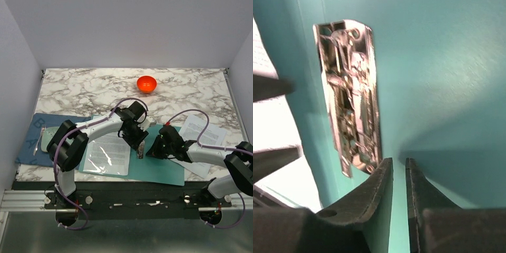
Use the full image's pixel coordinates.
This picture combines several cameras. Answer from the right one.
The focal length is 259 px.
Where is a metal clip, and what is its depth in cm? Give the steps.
Pixel: (350, 96)
Endpoints: (340, 21), (367, 172)
Apparent size = sqrt((367 - 340)^2 + (172 - 21)^2) = 153 px
Physical size: about 9.4 cm
Distance = focal length * physical size / apparent size = 259 * 9.4 / 153 = 15.9 cm
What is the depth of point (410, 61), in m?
0.117
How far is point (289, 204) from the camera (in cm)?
31.4
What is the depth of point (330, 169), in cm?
21.0
